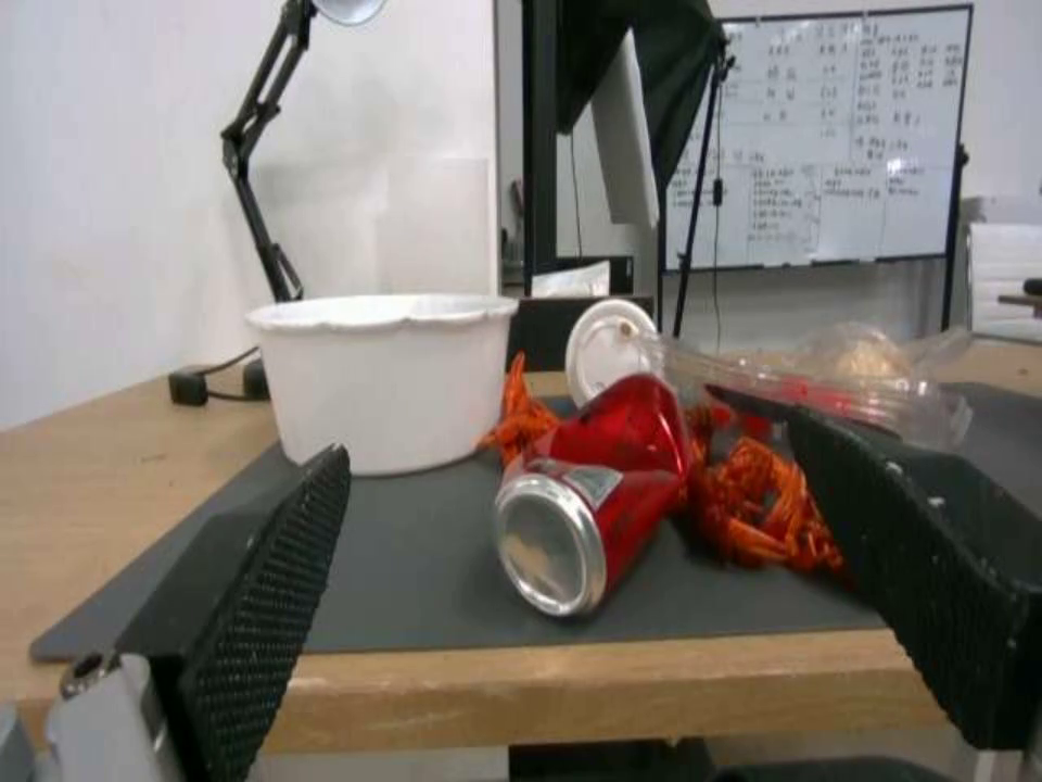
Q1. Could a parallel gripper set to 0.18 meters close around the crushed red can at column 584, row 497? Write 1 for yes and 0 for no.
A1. 1

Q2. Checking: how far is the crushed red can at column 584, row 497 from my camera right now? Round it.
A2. Somewhere near 22 centimeters.

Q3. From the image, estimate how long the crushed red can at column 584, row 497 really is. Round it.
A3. I'd say 13 centimeters.

